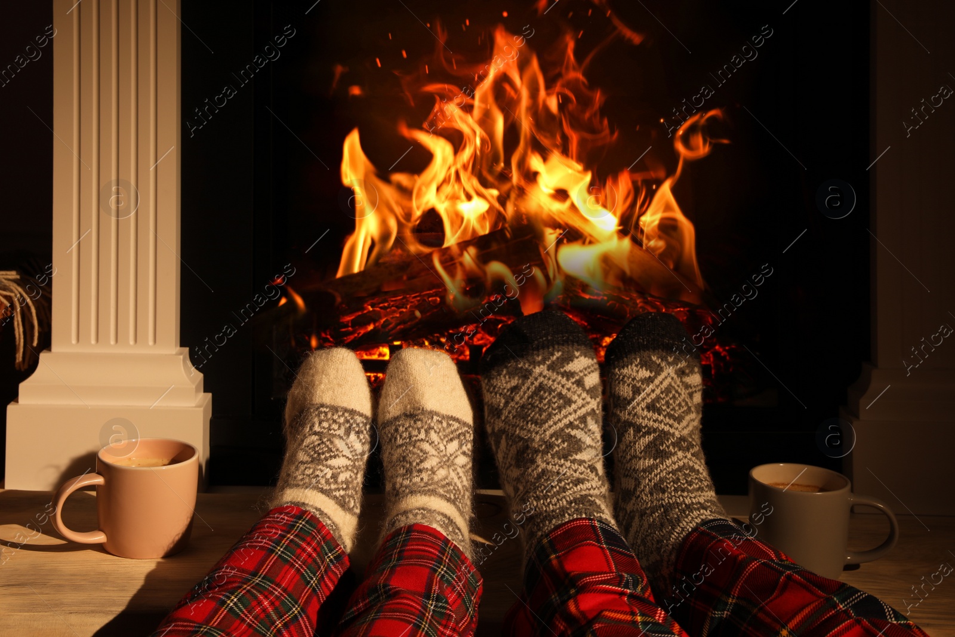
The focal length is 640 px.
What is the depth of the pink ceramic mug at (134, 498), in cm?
78.5
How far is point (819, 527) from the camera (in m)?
0.734
